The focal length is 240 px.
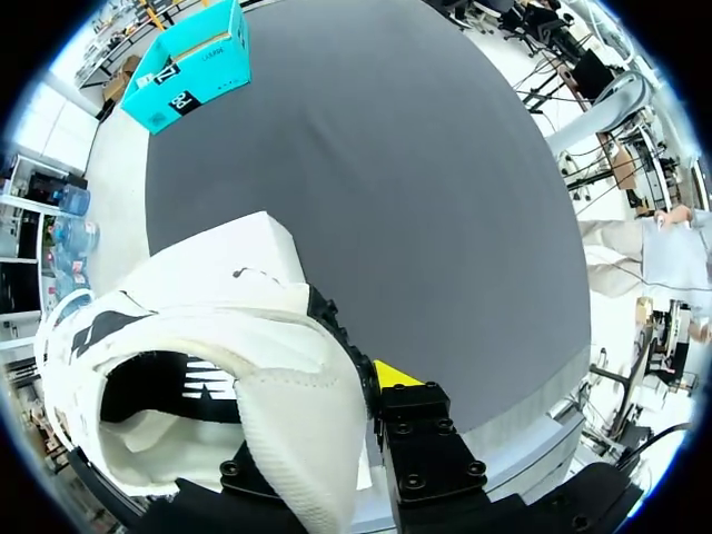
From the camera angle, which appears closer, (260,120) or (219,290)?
(219,290)

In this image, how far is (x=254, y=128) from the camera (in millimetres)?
362

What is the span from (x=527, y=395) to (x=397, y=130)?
638 millimetres

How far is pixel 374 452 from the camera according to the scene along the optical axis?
0.360 metres

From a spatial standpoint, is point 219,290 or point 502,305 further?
point 502,305

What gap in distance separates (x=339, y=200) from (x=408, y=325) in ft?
0.755

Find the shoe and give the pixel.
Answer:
(224, 368)

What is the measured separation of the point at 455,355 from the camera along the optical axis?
1.218ft

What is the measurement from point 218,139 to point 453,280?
0.521 meters

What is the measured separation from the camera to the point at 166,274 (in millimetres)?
213

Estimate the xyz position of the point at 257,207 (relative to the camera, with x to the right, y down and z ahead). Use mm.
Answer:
(-161, -109, 360)

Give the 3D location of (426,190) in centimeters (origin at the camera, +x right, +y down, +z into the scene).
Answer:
(12.4, -14.1, 37.3)

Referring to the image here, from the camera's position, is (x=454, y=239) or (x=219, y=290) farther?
(x=454, y=239)

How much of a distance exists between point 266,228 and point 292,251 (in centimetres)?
8.6

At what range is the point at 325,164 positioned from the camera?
366 millimetres

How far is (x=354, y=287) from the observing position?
0.365 meters

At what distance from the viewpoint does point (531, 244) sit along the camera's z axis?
0.383m

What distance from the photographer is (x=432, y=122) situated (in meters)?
0.377
